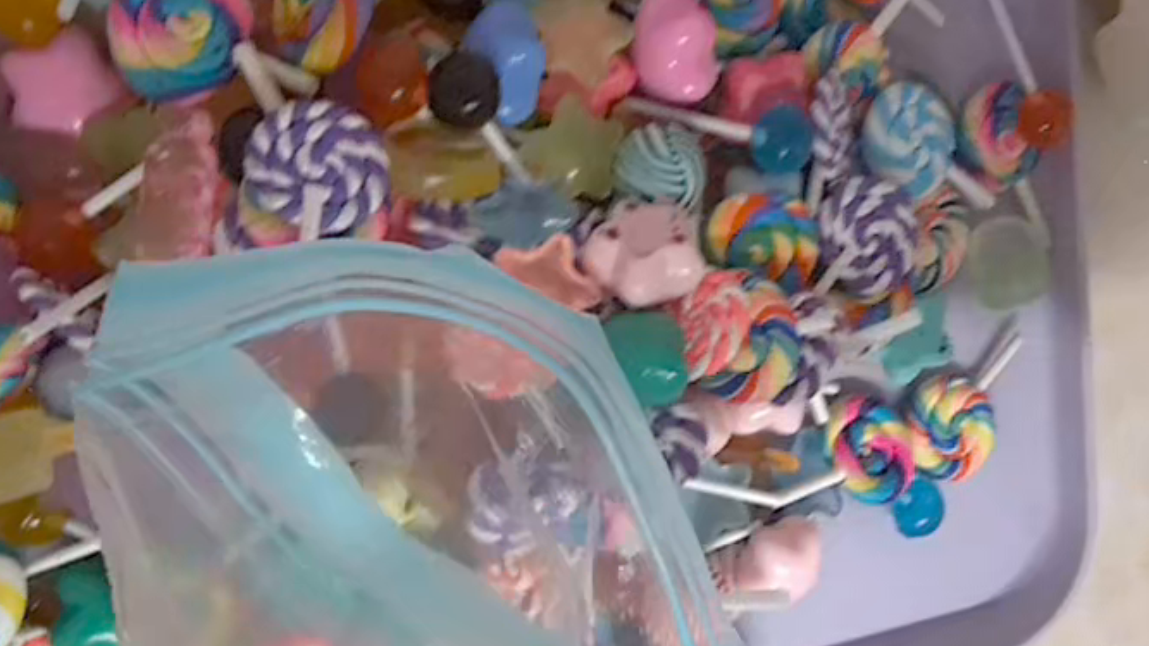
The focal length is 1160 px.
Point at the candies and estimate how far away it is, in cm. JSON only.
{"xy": [178, 66], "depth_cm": 21.4}
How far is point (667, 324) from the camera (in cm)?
24.6
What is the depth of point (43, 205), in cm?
21.4
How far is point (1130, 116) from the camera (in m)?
0.306
